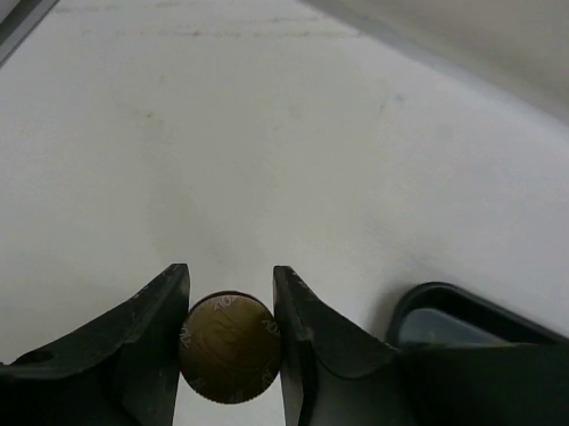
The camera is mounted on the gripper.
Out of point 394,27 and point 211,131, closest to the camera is point 211,131.
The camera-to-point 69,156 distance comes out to 33.0 centimeters.
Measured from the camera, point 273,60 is 39.4 centimeters away.
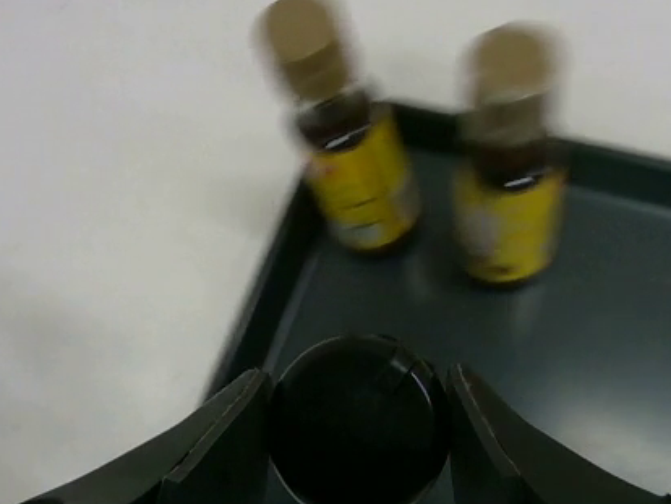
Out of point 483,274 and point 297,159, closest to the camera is point 483,274.
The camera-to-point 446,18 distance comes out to 39.3 centimeters.
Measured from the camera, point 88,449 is 34.1 centimeters away.
